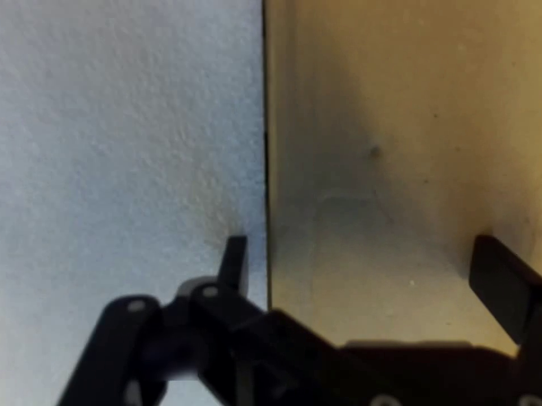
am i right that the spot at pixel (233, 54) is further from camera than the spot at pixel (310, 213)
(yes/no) no
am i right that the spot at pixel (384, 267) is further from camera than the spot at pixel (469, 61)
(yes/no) yes
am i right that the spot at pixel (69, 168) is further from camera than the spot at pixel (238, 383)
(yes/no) yes
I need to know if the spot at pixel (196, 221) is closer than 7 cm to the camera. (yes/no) no
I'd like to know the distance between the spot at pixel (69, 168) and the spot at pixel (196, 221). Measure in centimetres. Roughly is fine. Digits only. 5
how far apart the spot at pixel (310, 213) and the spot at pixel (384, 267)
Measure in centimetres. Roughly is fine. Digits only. 4
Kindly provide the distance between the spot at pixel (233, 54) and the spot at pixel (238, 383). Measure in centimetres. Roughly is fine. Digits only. 10
